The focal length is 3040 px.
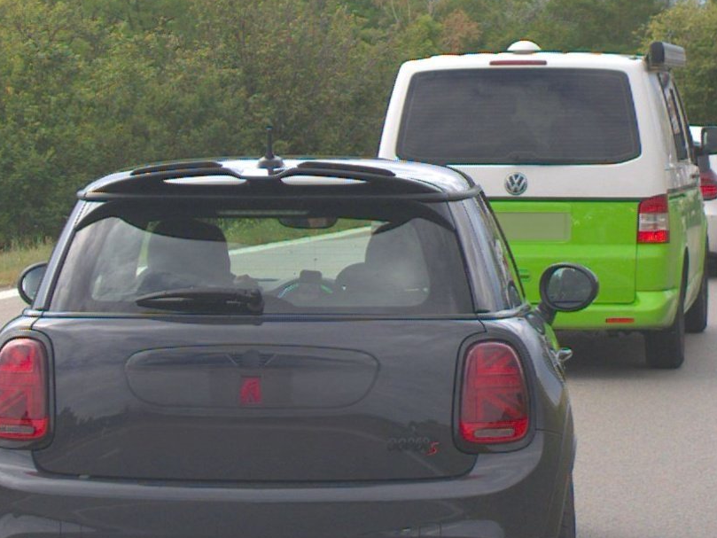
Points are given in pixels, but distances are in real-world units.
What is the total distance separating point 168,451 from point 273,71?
146 feet

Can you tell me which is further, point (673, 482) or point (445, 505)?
point (673, 482)

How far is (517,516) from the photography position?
307 inches

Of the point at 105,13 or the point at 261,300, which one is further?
the point at 105,13

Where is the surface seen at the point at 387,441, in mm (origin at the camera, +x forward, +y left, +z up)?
(7849, -74, -442)

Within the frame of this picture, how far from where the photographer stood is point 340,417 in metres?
7.96

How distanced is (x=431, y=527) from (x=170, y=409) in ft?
2.40

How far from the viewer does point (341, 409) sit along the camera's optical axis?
7.87 m

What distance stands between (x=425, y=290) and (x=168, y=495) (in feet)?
2.79

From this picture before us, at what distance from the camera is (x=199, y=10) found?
201 feet

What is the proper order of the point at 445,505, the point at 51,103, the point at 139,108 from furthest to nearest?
the point at 139,108 > the point at 51,103 > the point at 445,505

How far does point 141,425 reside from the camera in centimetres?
793

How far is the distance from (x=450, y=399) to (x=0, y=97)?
39831 millimetres

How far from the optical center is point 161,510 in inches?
311

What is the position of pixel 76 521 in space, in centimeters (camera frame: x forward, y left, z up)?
(790, 73, -65)

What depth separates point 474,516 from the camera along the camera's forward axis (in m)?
7.76

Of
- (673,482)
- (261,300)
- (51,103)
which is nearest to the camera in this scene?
(261,300)

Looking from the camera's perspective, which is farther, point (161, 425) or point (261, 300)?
point (261, 300)

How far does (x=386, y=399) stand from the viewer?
7847mm

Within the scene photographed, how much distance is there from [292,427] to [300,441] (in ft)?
0.37

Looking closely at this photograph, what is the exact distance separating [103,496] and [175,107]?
40.8 m

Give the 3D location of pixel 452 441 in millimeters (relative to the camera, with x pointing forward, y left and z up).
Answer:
(7828, -240, -441)

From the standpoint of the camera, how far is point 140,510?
7.89 metres
